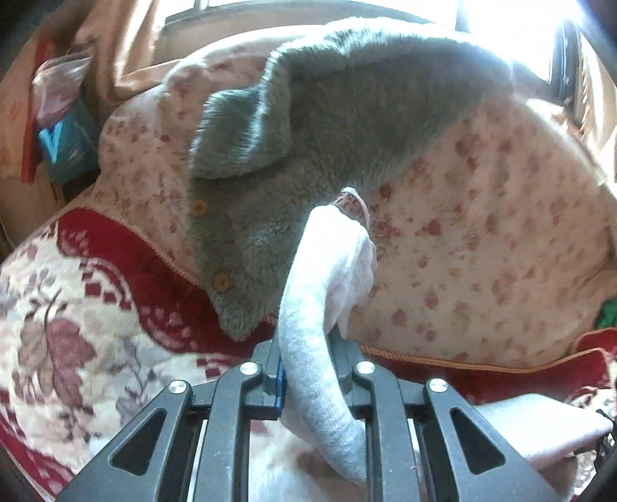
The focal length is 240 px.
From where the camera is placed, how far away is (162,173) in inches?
13.96

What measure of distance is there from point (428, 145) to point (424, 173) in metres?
0.046

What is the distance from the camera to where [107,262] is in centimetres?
29.1

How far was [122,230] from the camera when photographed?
0.343 metres

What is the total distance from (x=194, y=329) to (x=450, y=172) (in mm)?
466

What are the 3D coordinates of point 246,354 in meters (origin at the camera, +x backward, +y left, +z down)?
(-0.333, 0.091, 0.143)

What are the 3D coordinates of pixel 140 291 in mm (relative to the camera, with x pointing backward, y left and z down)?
(-314, 271, 50)

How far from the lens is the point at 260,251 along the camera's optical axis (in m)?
0.295

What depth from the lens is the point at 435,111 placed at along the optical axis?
256mm

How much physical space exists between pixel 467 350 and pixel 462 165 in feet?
1.006

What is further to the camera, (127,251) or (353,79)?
(127,251)

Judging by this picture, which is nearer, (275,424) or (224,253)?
(275,424)

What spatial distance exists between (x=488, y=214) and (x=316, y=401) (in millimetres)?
384

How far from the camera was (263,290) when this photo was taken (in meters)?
0.321

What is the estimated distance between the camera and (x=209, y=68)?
0.946ft

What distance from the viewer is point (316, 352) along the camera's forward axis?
76mm

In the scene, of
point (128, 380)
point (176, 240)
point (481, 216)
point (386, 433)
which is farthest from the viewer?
point (176, 240)

